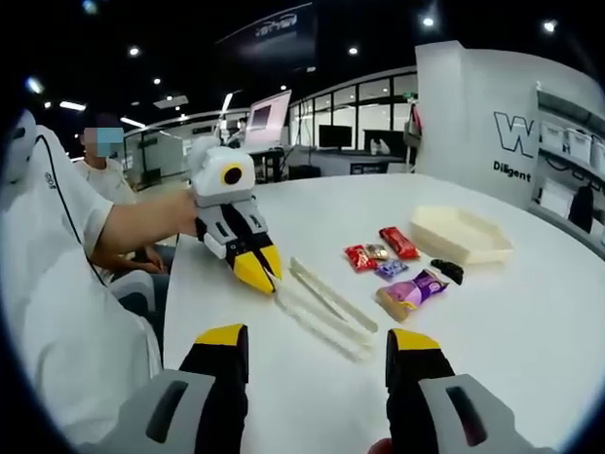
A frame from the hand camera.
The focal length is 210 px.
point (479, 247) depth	26.1 cm
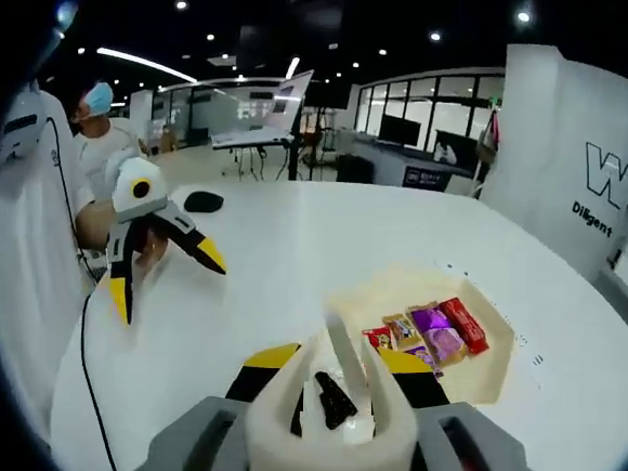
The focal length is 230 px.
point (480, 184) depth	204.7 cm
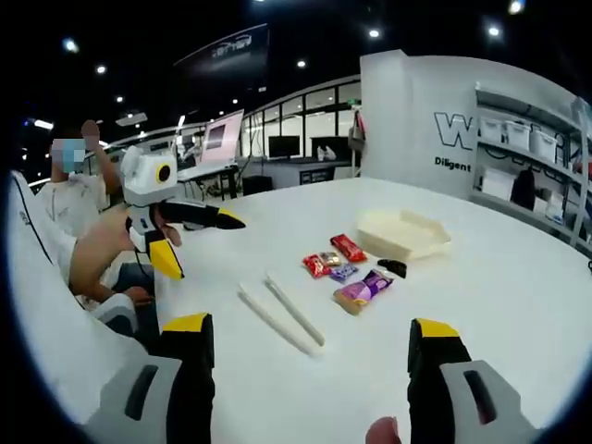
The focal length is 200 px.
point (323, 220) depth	49.7 cm
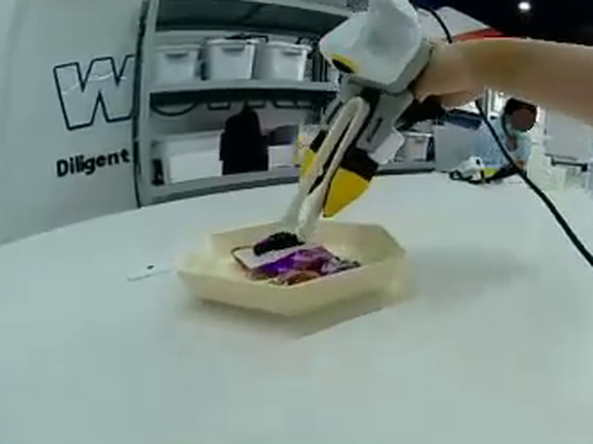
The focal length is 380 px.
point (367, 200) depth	81.5 cm
